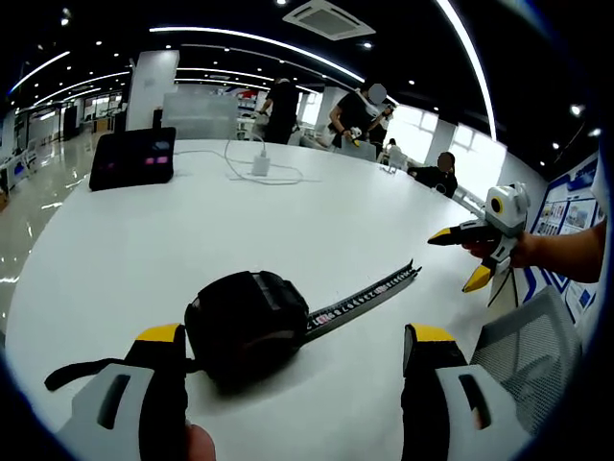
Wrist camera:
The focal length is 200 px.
> The point at (243,86) and the point at (255,386): which of them is farther from the lens?
the point at (243,86)
> The point at (352,142) — depth? [cm] A rough figure will do.
approximately 151 centimetres
> The point at (309,299) is how far from the camera? [cm] A rough figure will do.
approximately 23 centimetres
> How far from the camera would you say the point at (463,195) is? [cm] A rough figure will do.
approximately 202 centimetres
> distance camera the point at (445,317)
[cm] A rough figure will do.
approximately 24 centimetres
> From the point at (445,317), how far is the point at (352,142)? [cm] A rough figure will do.
approximately 156 centimetres
> Estimate the camera's range to the point at (307,204). [cm] A rough figure will do.
approximately 46 centimetres
